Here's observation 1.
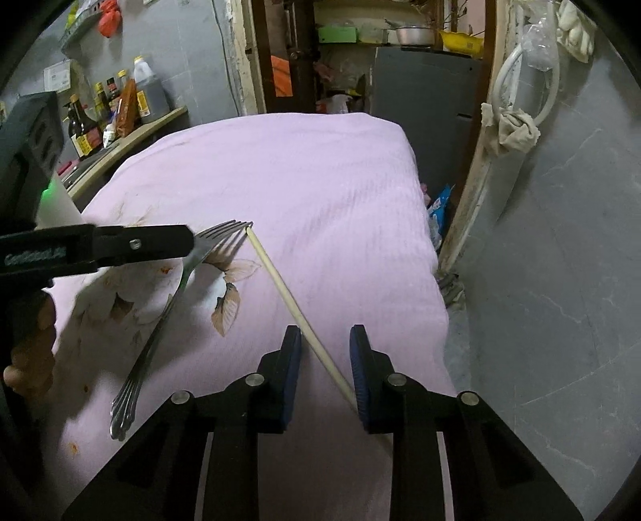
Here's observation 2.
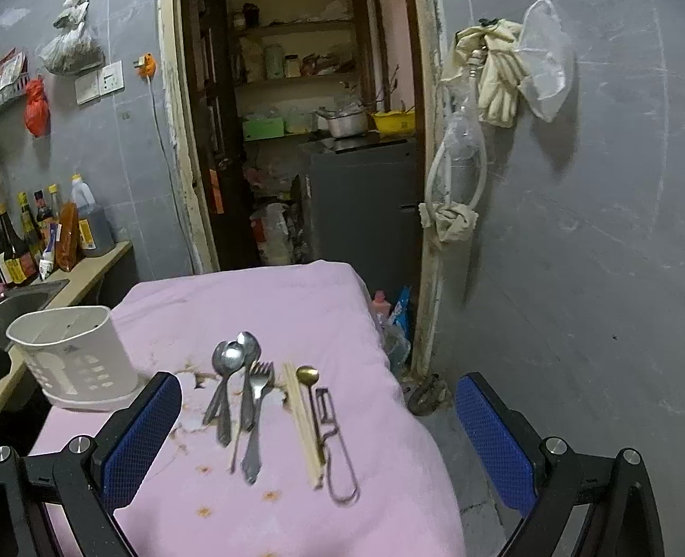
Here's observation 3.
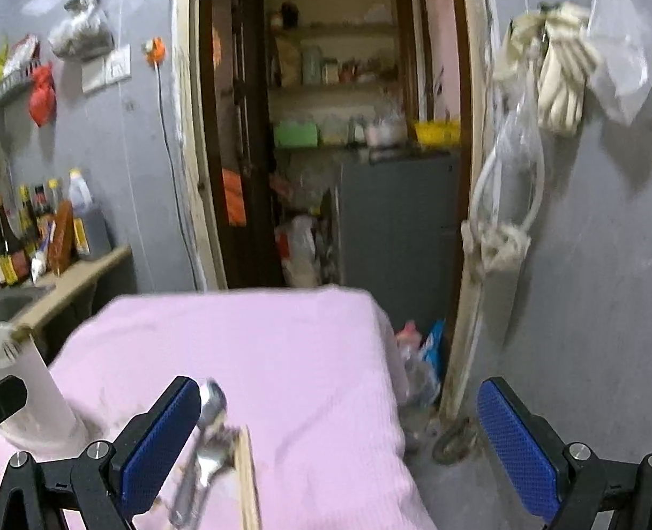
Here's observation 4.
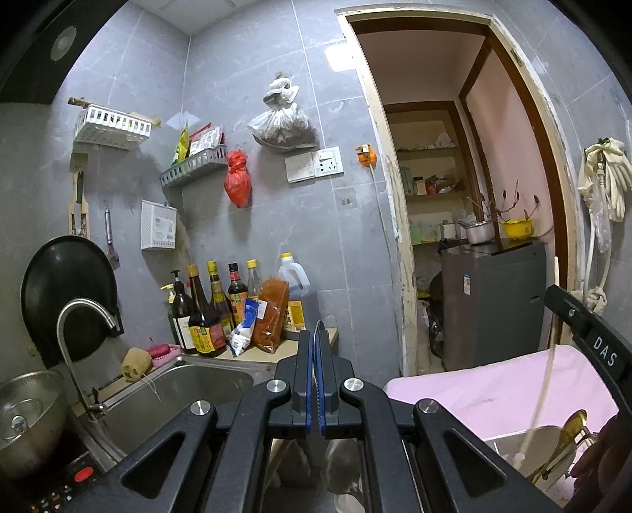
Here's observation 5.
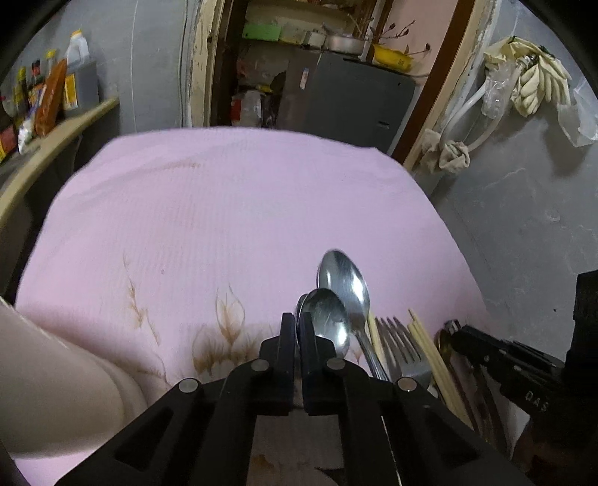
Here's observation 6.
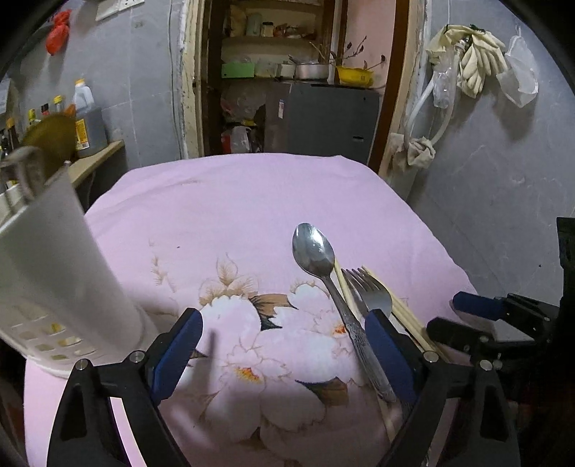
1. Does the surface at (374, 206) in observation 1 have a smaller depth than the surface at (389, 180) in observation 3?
yes
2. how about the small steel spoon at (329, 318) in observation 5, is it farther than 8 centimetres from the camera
yes
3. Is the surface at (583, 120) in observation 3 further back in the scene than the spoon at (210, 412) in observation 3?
yes
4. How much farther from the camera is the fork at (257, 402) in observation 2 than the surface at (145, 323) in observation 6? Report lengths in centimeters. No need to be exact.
23 centimetres
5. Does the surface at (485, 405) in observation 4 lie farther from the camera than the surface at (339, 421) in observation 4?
yes
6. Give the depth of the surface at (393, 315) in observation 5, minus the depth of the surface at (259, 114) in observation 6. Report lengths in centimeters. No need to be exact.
-121 centimetres
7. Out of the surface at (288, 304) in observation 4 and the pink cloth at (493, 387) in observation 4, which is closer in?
the pink cloth at (493, 387) in observation 4
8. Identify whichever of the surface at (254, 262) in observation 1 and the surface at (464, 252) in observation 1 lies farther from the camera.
the surface at (464, 252) in observation 1
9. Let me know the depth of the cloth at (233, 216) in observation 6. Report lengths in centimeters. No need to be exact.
approx. 23 centimetres
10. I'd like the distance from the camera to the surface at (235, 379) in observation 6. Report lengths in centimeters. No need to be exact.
approx. 12 centimetres
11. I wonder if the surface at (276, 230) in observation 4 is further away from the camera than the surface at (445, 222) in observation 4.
no
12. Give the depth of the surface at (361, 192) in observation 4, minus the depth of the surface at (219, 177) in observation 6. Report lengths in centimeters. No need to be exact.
39 centimetres
